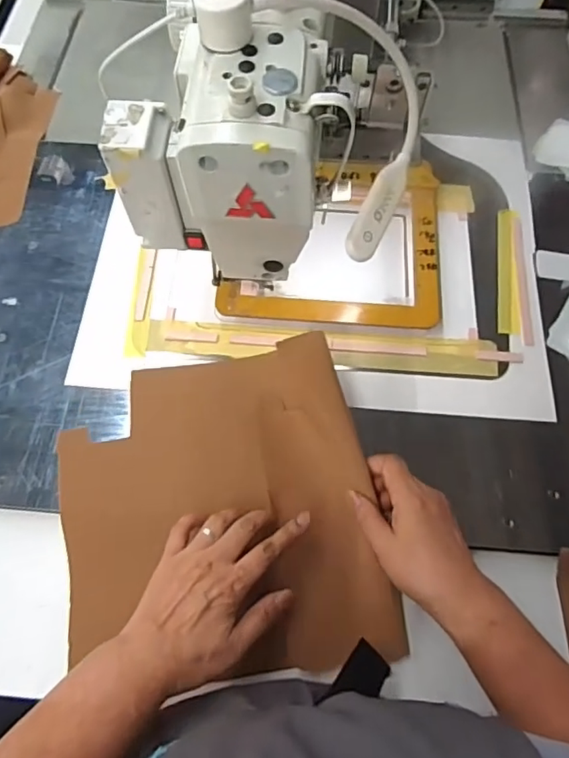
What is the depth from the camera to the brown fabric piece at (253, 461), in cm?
48.1
